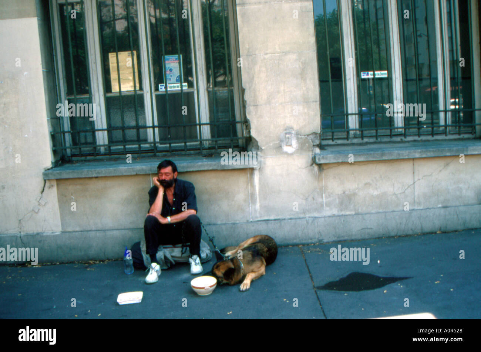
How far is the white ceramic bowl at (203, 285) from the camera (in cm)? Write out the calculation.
Edges: (190, 284), (216, 284)
Actual size ≈ 26.3 cm
Size in the image = 216 - 190 = 26 px
Focal length ≈ 410 px
Depth = focal length * actual size / size in the image = 410 * 26.3 / 26 = 414.7 cm
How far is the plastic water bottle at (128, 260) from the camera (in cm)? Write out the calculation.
Edges: (126, 246), (129, 274)
Actual size ≈ 33.3 cm
Size in the image = sqrt((129 - 126)^2 + (274 - 246)^2) = 28 px
Depth = focal length * actual size / size in the image = 410 * 33.3 / 28 = 487.6 cm
